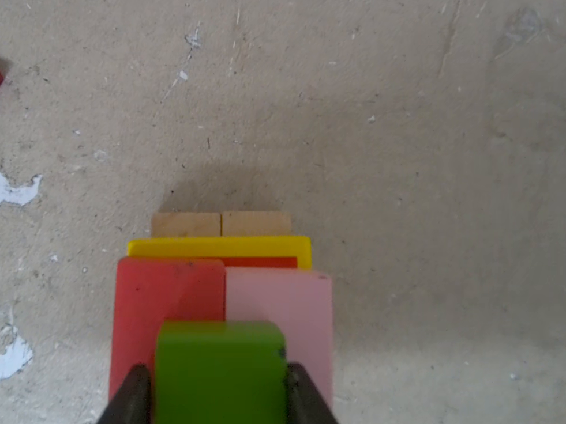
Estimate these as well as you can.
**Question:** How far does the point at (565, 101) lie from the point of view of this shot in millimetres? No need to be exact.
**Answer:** 184 millimetres

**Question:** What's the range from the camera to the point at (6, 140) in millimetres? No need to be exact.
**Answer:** 133 millimetres

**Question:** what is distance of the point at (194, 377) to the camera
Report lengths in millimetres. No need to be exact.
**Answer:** 89 millimetres

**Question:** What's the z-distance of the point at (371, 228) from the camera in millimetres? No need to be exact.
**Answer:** 163 millimetres

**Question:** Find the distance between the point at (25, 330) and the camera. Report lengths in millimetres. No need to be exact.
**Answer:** 133 millimetres

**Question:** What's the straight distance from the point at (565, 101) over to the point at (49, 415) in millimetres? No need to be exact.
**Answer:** 235 millimetres

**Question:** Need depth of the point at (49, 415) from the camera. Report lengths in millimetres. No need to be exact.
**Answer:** 135 millimetres

